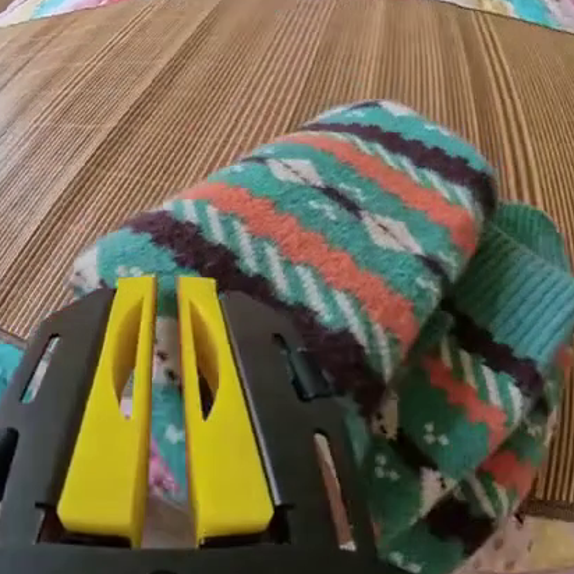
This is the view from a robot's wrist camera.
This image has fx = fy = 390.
1. Estimate the camera's range to point (x=222, y=138).
18.1 inches
2. For this photo, is point (x=3, y=222) or the woven mat seen at (x=275, y=68) closer to the camera?
point (x=3, y=222)
3. Where along the depth axis is point (x=357, y=94), counting from the camera?
19.5 inches
4. farther from camera: point (x=0, y=564) or point (x=185, y=142)?
point (x=185, y=142)
5. I need the actual distance from the woven mat seen at (x=275, y=68) to point (x=81, y=102), not the on-screen one.
12.5 inches
